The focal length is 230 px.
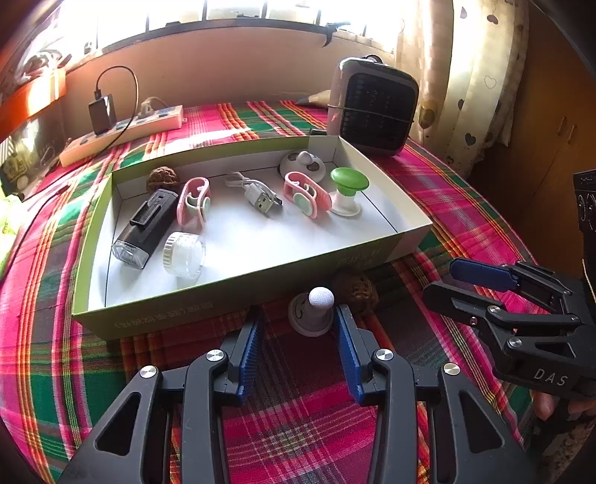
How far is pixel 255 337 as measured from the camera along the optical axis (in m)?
0.097

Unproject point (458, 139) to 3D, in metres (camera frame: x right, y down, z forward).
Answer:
(0.606, -0.430, 0.630)

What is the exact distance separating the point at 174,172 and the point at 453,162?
3.125ft

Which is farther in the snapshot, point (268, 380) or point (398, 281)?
point (398, 281)

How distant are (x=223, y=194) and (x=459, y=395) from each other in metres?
0.209

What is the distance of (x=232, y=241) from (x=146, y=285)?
0.069 metres

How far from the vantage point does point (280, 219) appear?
182 millimetres

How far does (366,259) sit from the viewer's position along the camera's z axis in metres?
0.145

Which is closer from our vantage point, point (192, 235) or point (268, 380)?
point (268, 380)

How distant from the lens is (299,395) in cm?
10.3

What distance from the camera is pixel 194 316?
0.115 m

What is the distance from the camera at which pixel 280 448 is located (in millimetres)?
83

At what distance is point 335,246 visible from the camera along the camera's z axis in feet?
0.561

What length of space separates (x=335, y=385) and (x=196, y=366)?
7.5cm

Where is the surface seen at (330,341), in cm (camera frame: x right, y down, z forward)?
(1.8, 5.1, 12.5)

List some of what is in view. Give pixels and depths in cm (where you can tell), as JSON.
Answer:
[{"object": "USB cable", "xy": [257, 194]}, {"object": "black torch", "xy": [147, 227], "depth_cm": 13.4}, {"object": "green box", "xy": [238, 293], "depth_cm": 11.4}, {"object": "green-topped knob", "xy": [348, 185], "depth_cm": 17.2}, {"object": "brown walnut", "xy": [355, 288], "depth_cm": 12.3}, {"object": "white jar", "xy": [184, 255], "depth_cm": 11.9}]

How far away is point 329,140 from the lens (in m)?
0.229

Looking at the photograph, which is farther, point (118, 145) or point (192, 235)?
point (118, 145)
